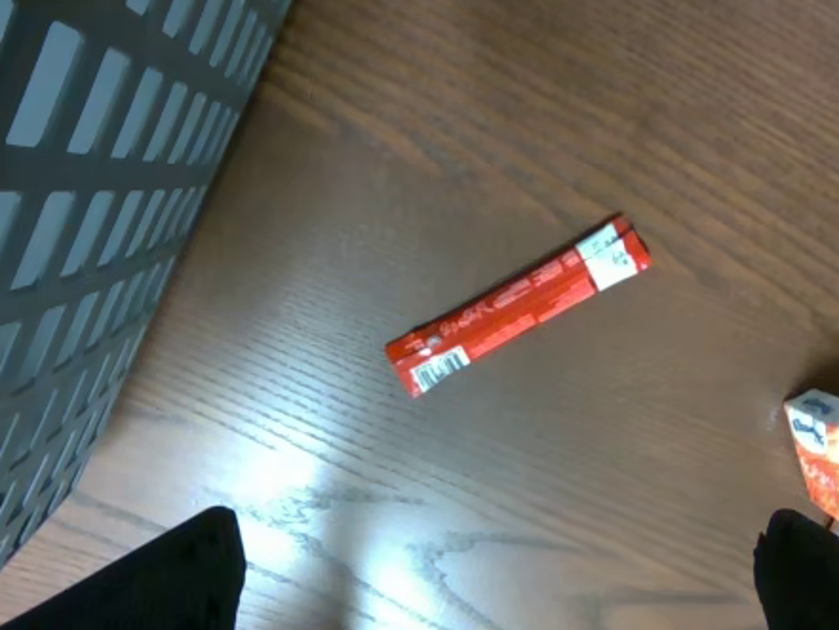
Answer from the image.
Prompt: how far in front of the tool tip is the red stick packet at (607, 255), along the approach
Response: 263 millimetres

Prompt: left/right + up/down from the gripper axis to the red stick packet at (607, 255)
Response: 64 millimetres right, then 48 millimetres down

